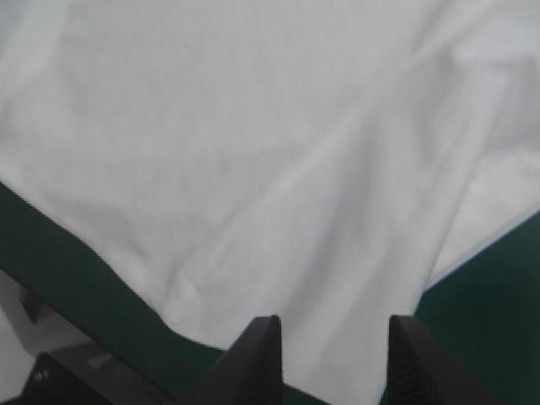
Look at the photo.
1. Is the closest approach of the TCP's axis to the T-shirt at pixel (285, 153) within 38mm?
yes
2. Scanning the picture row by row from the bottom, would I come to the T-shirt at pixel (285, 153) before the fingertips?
no
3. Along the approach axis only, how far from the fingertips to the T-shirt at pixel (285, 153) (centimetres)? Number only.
13.5
